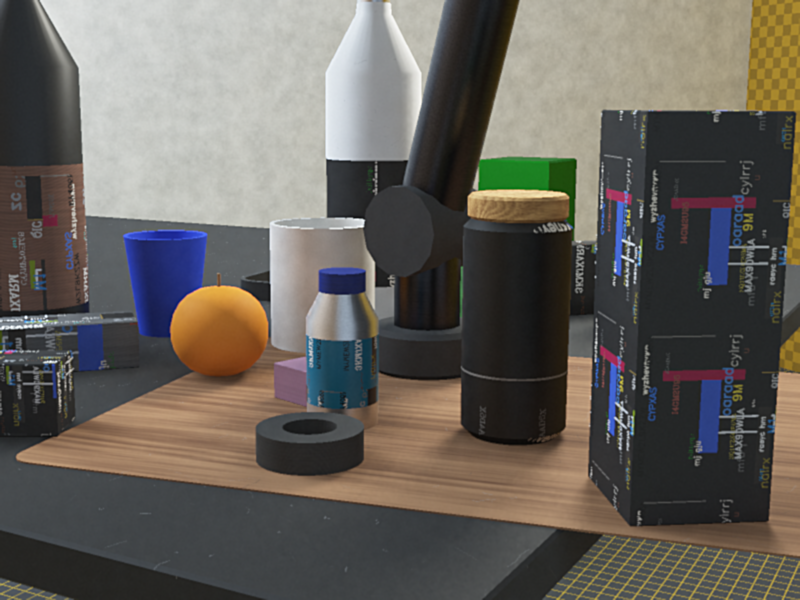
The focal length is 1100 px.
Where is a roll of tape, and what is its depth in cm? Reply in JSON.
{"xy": [309, 449], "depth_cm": 60.8}
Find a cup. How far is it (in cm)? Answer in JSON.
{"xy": [163, 274], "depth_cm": 96.0}
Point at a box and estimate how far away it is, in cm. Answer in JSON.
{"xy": [689, 312], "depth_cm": 52.3}
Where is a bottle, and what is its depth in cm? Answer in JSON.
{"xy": [343, 347], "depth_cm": 68.4}
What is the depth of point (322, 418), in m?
0.655
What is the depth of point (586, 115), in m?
4.295
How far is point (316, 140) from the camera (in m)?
3.803
